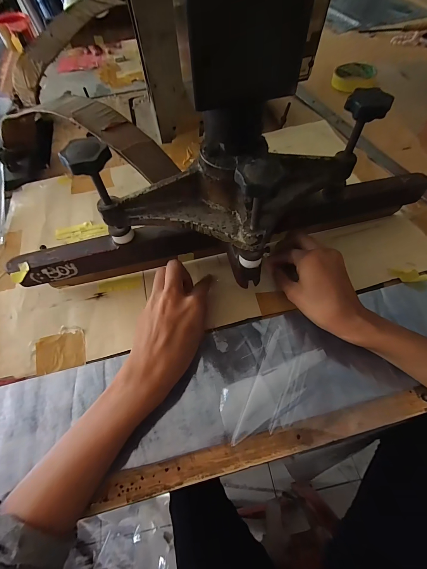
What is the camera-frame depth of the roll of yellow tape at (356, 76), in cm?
56.7
